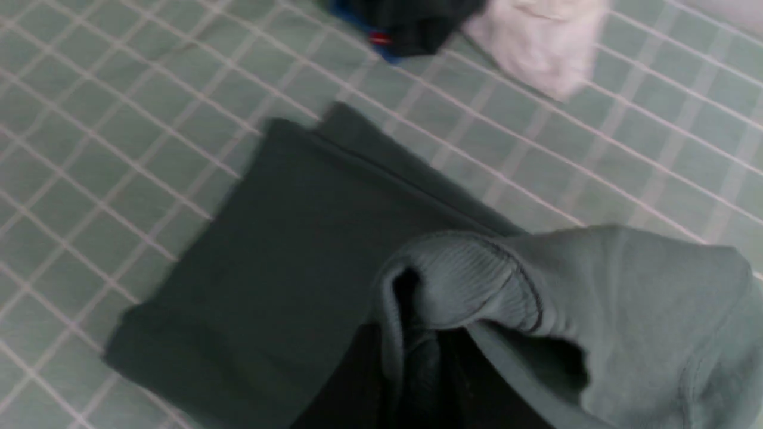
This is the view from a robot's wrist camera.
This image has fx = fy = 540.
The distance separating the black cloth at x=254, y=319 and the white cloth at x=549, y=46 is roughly 310 mm.
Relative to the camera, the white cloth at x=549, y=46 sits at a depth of 437 mm.
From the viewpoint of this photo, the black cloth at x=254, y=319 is 359 mm away.
